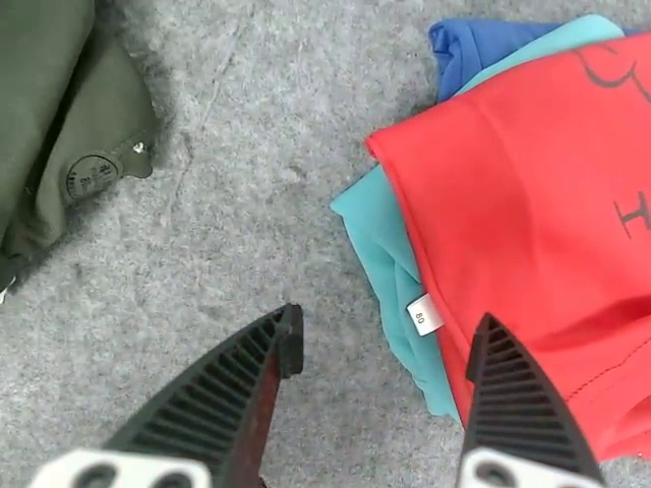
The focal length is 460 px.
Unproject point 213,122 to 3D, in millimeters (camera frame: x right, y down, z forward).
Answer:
(-59, -59, 221)

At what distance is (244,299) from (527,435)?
169mm

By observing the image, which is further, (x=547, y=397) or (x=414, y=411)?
(x=414, y=411)

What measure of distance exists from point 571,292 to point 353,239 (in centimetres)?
9.8

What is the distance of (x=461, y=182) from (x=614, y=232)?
0.244 ft

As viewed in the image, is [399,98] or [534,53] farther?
[399,98]

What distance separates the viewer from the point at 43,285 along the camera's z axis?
21.9 centimetres

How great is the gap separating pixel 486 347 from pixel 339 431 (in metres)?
0.16

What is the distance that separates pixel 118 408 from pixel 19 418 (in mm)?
47

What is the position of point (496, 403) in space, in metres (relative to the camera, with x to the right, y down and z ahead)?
(0.032, 0.032, 0.092)

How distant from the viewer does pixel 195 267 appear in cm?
22.7

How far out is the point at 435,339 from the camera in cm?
21.1

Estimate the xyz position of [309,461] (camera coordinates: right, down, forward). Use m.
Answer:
(-0.014, 0.115, 0.245)

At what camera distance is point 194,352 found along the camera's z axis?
232 millimetres

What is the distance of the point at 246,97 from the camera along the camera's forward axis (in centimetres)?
22.1

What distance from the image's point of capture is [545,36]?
0.655 ft

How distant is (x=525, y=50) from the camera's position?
0.20 metres

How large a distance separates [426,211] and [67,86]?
5.98 inches

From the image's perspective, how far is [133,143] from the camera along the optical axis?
0.20 m

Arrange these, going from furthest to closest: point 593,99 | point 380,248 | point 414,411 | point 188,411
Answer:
point 414,411 → point 380,248 → point 593,99 → point 188,411

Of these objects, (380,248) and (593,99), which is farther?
(380,248)

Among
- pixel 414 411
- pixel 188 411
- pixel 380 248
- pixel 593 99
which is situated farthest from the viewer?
pixel 414 411

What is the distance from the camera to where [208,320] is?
0.23m
